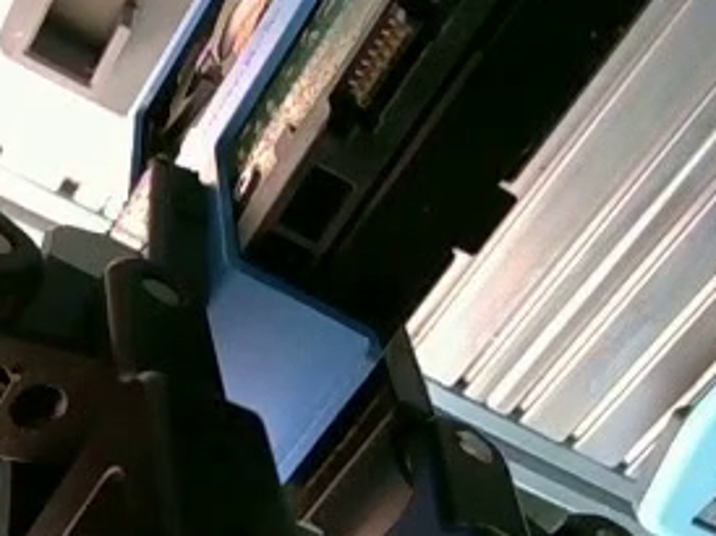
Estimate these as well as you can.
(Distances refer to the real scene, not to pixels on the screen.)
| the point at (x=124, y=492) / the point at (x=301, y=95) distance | 71 millimetres. |
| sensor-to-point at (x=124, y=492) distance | 88 millimetres. |
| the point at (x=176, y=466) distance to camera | 85 millimetres. |
